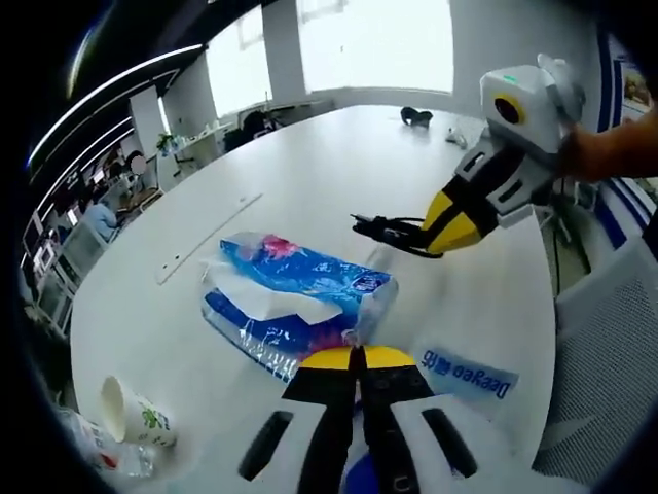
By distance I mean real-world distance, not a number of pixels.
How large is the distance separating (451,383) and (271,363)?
0.494ft

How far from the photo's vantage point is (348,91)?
6.205 ft

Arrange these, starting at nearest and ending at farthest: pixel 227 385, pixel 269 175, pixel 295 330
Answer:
1. pixel 295 330
2. pixel 227 385
3. pixel 269 175

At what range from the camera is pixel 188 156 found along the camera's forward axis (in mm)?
3208

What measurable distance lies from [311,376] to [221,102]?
4.40 m

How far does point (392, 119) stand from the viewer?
0.94 meters

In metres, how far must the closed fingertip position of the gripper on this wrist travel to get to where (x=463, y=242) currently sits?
0.12

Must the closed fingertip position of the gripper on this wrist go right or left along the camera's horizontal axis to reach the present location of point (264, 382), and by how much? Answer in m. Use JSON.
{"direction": "left", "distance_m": 0.081}

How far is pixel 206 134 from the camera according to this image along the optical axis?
88.97 inches

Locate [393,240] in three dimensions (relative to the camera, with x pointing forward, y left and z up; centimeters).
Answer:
(18.6, -3.7, 1.2)

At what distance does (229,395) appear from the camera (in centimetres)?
16.2

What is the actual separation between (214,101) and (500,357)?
4.69 m

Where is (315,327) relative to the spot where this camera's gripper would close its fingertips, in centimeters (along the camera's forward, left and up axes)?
(-0.9, 1.7, 0.9)

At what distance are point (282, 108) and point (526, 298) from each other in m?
2.62

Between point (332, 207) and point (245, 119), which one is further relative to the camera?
point (245, 119)

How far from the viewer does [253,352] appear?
127 millimetres

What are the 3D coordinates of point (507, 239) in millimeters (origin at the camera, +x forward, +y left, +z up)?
(281, -251, 23)

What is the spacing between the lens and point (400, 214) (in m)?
0.34

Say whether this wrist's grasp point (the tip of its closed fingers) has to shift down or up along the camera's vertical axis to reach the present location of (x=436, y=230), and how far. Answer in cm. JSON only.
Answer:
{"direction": "up", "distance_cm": 7.1}

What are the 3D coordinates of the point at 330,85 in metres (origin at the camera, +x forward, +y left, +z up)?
(1.961, 0.227, 1.939)

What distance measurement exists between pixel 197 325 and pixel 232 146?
2.54 m

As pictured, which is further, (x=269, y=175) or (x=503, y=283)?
(x=269, y=175)

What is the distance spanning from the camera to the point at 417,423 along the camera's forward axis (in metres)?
0.05

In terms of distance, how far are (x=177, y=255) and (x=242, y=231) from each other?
0.509ft

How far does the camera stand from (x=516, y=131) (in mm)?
107

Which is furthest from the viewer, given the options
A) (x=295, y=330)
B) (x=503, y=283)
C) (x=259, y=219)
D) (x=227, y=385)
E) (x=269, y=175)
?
(x=269, y=175)

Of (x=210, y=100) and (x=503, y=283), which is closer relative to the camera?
(x=503, y=283)
